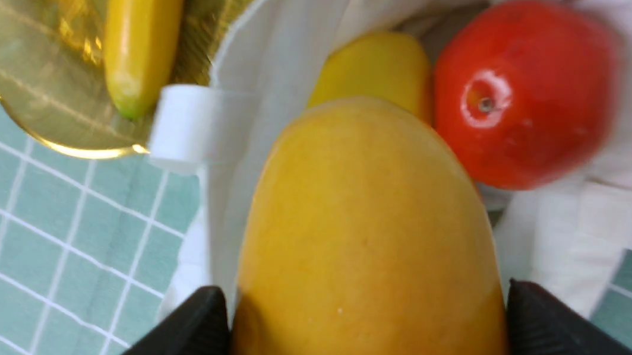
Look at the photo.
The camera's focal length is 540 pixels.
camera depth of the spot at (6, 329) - 36.6 cm.
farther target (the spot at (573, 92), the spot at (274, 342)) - The spot at (573, 92).
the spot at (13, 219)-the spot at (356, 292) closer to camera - The spot at (356, 292).
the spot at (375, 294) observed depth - 9.0 cm.
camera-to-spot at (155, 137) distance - 18.4 cm.
